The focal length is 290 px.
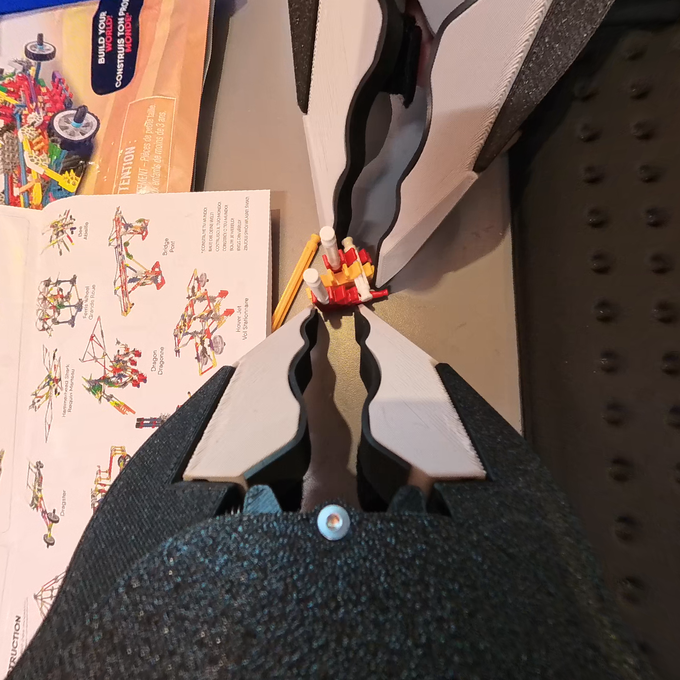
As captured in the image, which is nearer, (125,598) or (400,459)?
(125,598)

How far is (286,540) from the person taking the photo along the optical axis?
0.160 feet

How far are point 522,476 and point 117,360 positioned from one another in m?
0.175

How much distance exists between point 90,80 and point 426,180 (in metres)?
0.229

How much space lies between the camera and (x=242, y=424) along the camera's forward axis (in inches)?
2.93

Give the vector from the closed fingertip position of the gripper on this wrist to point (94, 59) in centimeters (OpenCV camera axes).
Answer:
(-15.4, -16.1, 2.7)

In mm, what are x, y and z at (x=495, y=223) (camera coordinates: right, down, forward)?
(83, -62, 153)

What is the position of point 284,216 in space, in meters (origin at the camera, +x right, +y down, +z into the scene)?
(-0.032, -0.072, 0.165)

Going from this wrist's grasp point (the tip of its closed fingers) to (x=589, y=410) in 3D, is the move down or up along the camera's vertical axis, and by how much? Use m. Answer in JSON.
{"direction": "down", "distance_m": 0.045}

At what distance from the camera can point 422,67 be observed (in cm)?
12.3

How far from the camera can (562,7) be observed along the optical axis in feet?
0.232

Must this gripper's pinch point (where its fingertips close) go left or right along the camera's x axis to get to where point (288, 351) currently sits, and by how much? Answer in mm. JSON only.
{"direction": "left", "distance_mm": 18}

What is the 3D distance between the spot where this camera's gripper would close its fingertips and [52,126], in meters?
0.223

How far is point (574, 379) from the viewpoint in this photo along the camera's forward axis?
122 millimetres

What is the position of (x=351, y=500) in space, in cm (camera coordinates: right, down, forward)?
(0.6, 8.0, 14.2)

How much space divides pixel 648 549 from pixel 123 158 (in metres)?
0.308

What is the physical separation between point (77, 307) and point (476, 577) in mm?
200

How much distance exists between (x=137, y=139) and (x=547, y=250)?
0.739 feet

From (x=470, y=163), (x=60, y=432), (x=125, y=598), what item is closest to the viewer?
(x=125, y=598)

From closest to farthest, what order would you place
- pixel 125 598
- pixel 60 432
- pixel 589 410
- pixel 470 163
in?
pixel 125 598 → pixel 470 163 → pixel 589 410 → pixel 60 432

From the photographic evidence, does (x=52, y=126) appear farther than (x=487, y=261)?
Yes

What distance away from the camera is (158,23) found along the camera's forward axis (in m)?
0.173

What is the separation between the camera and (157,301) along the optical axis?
14.7 cm

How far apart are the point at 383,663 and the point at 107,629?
0.125 feet

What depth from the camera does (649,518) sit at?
0.111 metres

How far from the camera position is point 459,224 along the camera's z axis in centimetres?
15.4

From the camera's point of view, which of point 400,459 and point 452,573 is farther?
point 400,459
